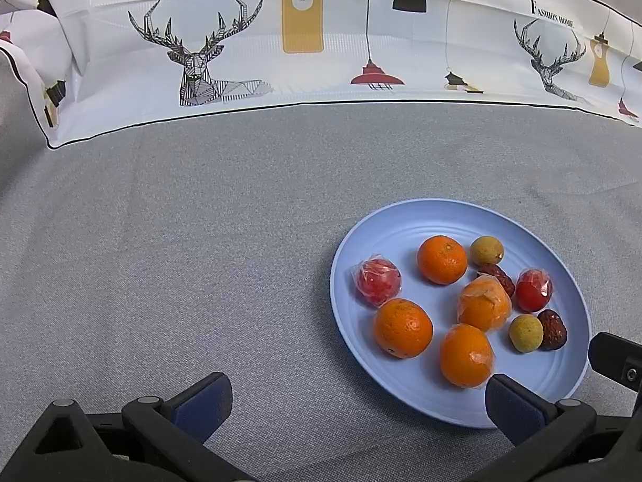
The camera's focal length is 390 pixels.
Does the small orange fruit at <403, 329> measure more than 0.85 in in width? Return JSON.
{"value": true}
In the photo, does the grey cloth at <125, 264> lie right or left of the blue plate at <394, 231>? Return JSON.
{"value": "left"}
In the picture, is the grey cloth at <125, 264> further left or further right than the small orange fruit at <403, 329>? Return JSON.
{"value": "left"}
can you tell me if the small orange fruit at <403, 329> is down or up from the blue plate at <394, 231> in the picture? Return JSON.
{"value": "down"}
